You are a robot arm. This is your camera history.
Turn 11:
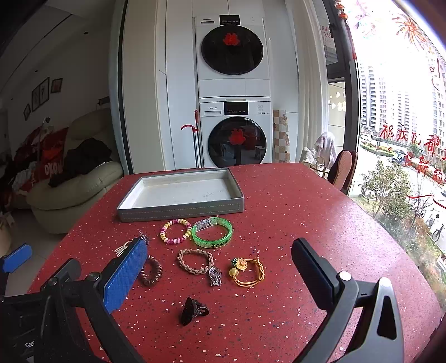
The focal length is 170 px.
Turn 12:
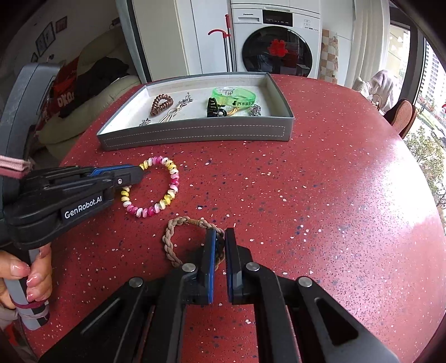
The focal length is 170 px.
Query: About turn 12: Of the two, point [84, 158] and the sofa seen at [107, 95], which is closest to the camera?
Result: Point [84, 158], I think.
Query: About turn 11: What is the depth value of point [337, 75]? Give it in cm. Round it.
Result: Roughly 84 cm from the viewpoint.
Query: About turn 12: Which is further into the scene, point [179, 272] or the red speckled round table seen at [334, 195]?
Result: The red speckled round table seen at [334, 195] lies farther out.
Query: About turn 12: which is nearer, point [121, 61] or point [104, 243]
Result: It looks like point [104, 243] is nearer.
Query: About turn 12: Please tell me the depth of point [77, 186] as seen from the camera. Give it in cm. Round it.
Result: Around 9 cm.
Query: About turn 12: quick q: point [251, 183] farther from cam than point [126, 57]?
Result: no
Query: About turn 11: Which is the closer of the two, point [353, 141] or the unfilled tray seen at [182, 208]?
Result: The unfilled tray seen at [182, 208] is closest.
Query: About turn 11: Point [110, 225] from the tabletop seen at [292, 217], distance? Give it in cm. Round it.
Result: Approximately 42 cm.
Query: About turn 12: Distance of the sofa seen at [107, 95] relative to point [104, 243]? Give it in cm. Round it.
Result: Best guess: 95 cm.
